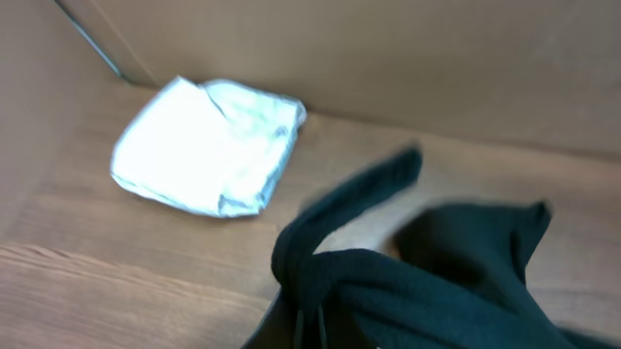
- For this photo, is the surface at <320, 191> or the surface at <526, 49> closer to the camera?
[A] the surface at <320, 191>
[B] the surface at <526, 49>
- B
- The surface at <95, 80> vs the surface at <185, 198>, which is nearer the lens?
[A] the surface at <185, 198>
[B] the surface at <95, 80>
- A
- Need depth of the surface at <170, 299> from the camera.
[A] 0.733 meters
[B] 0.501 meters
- B
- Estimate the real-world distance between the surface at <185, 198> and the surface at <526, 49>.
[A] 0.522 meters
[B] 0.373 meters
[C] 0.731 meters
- A
